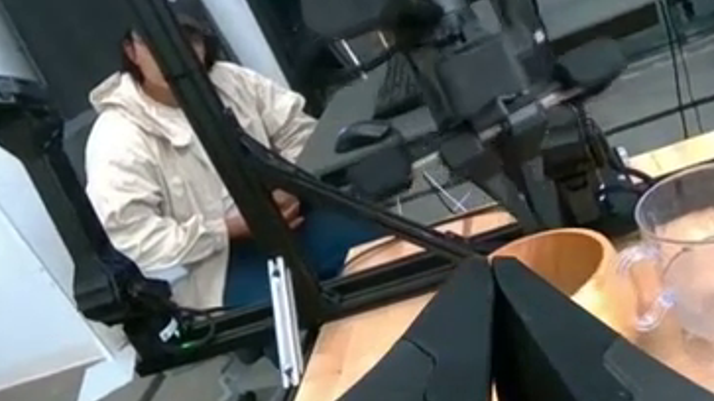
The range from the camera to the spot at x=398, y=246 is 92.9cm.
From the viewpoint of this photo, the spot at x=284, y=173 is 78.6cm away.
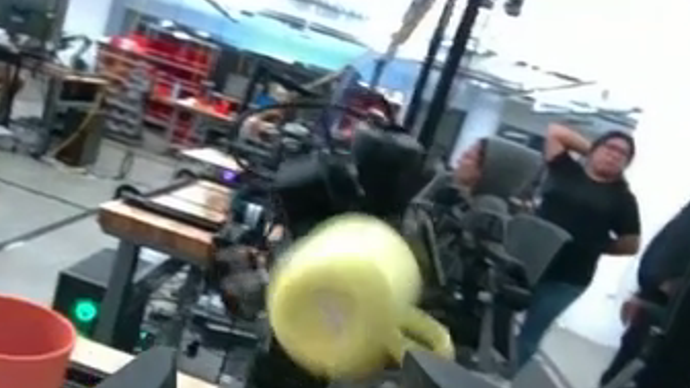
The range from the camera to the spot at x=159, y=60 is 545.6cm.
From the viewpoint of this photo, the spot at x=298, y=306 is 43.6cm away.
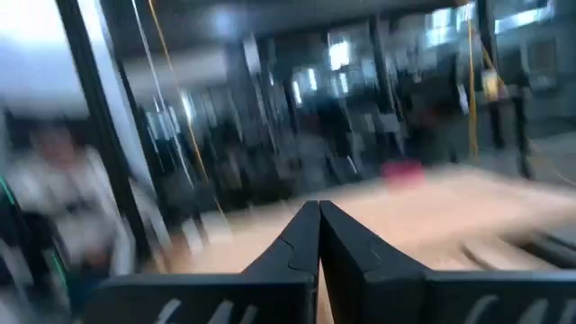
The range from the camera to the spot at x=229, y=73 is 371.1cm.
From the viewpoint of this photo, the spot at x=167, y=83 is 366.4cm away.
